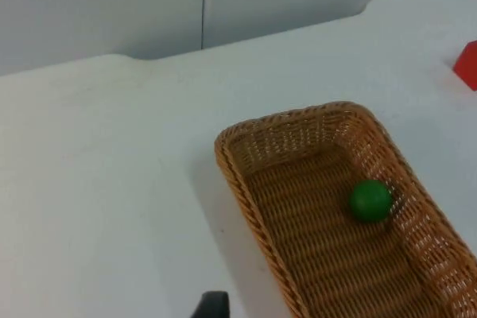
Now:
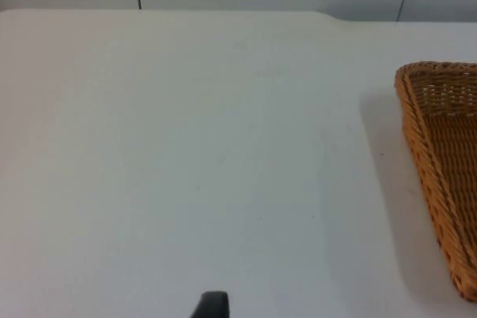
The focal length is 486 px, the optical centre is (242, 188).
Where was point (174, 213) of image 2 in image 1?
out of view
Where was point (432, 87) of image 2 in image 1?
[255, 144]
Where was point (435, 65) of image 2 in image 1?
[253, 122]
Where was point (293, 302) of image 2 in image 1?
out of view
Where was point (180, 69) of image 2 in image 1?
out of view
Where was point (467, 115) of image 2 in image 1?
[295, 159]
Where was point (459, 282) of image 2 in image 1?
out of view
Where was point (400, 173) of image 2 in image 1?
[245, 251]
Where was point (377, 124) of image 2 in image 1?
[209, 193]
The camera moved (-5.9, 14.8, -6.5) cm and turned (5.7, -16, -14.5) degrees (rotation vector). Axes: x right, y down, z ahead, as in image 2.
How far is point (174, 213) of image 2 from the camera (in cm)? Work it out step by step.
Match in image 1: out of view, so can't triangulate
Depth by eye ≈ 49.6 cm
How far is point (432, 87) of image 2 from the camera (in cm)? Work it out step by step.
Match in image 1: (255, 144)
Lens distortion: small
Without the rotation = (255, 144) rotated by (-5.7, 16, 14.5) degrees = (399, 214)
Shift in y = 214 − 87 = 127 px
Pixels from centre = 214 − 188 = 26 px
Depth = (focal length × move down − pixels from centre × move ahead) / shift = (486 × 14.8 − 26 × (-6.5)) / 127 = (7192.8 − (-169)) / 127 = 7361.8 / 127 = 58.0 cm
